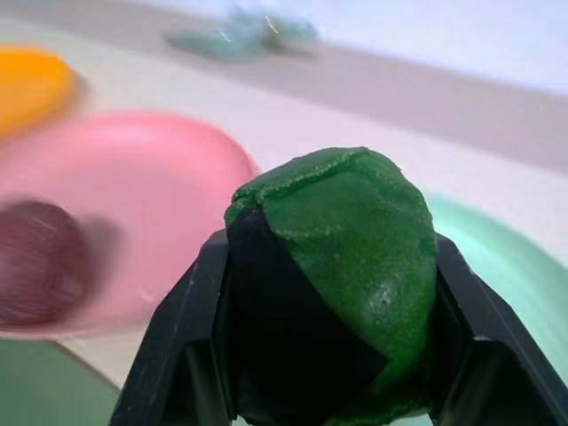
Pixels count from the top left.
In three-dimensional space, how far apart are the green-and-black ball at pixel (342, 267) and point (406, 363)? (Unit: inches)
0.8
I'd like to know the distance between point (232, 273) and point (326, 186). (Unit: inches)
1.0
